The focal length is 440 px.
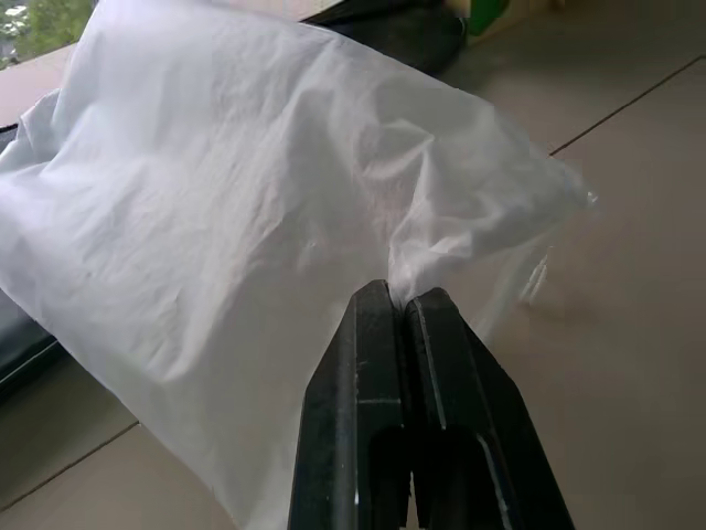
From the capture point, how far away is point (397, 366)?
66 mm

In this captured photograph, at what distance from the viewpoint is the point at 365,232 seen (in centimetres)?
11.9

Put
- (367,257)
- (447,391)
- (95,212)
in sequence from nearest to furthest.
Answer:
(447,391) → (367,257) → (95,212)

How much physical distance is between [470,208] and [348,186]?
38 millimetres

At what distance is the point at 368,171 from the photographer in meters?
0.12

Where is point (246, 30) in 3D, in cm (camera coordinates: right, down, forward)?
(-4.1, -9.1, 16.7)

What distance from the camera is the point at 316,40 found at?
0.15m

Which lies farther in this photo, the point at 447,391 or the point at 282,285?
the point at 282,285

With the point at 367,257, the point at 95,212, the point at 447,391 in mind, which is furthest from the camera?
the point at 95,212

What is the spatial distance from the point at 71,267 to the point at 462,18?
34.7 centimetres

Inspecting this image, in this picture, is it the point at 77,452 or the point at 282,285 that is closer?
the point at 282,285

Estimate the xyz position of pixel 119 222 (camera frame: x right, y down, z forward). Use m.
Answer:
(-0.090, -0.017, 0.167)

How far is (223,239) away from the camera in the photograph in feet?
0.45

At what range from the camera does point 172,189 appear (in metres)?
0.16

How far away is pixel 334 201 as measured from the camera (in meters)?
0.13

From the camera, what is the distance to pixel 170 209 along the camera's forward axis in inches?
6.20

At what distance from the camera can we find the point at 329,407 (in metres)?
0.06

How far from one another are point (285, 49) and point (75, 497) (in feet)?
0.66

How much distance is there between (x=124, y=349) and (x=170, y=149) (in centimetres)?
7.9

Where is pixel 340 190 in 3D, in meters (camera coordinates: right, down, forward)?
(-0.003, -0.022, 0.127)

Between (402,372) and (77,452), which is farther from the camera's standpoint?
(77,452)

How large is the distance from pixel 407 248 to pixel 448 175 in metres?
0.03

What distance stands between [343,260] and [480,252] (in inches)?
1.55
